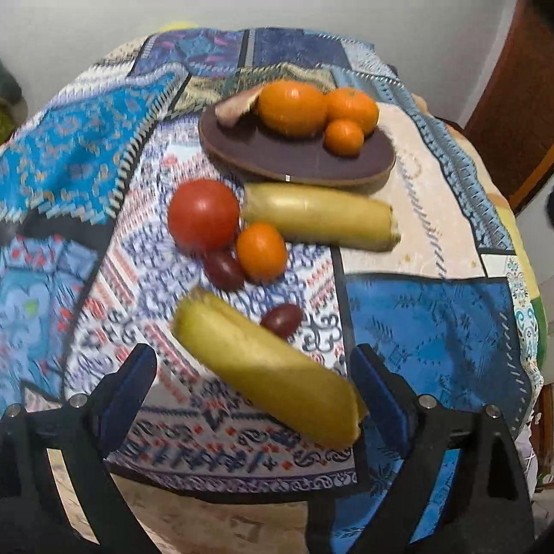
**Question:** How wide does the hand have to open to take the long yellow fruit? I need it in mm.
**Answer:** 39 mm

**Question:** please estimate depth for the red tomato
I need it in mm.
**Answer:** 150 mm

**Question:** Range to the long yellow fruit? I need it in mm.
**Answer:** 161 mm

